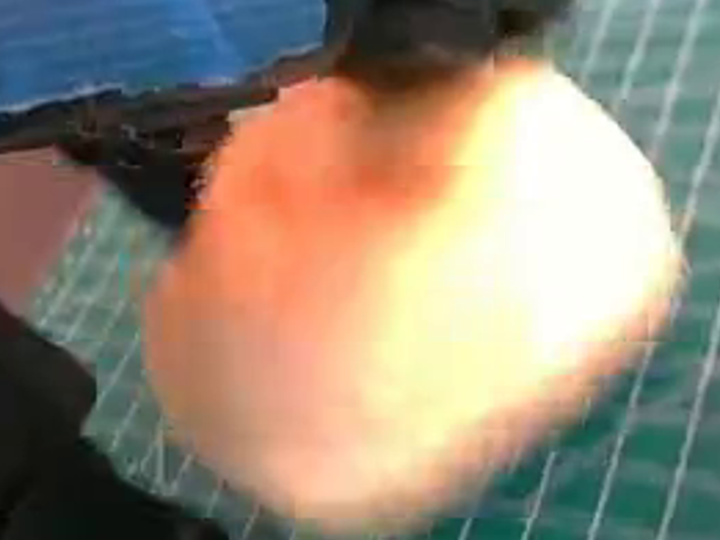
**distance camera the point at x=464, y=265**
13.4 centimeters.

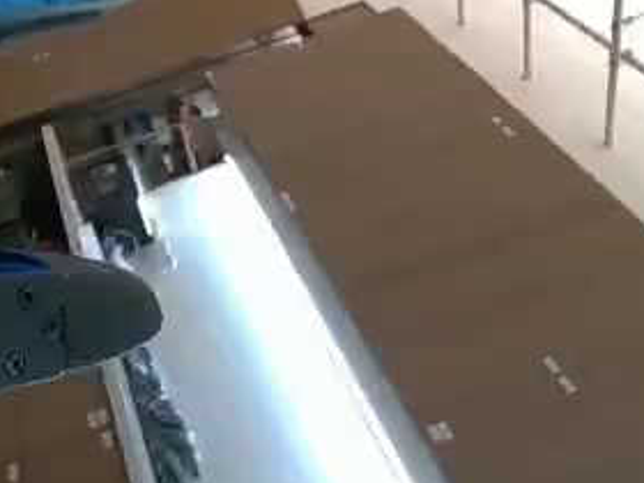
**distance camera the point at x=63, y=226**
328.6 centimeters.

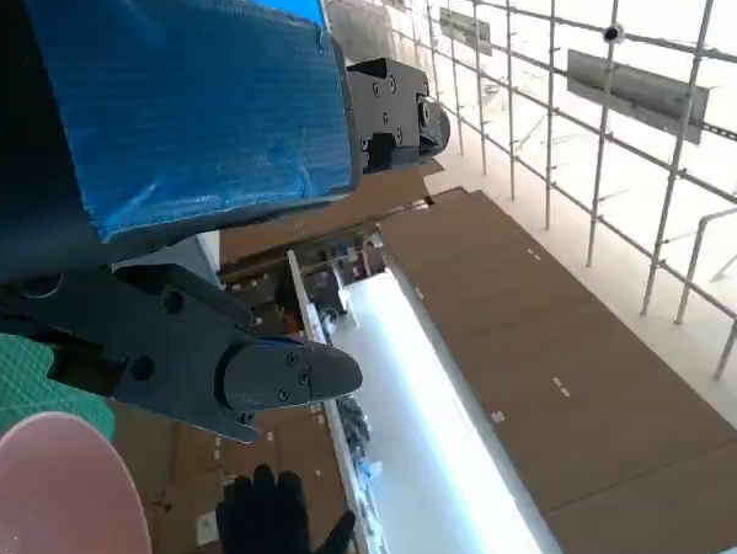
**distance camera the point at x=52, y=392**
49.5 centimeters.

